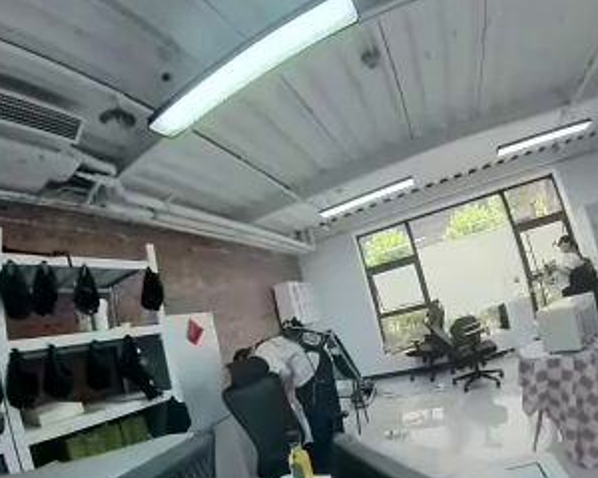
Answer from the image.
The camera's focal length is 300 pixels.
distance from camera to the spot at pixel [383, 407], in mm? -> 3509 mm
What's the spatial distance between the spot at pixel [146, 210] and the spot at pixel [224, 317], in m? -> 1.546 m
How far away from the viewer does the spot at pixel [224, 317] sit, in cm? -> 339.1 cm
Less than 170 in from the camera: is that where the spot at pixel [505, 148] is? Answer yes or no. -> Yes
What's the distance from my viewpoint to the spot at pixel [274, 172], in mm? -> 3446 mm
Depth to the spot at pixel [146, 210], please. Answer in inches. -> 101.2 in
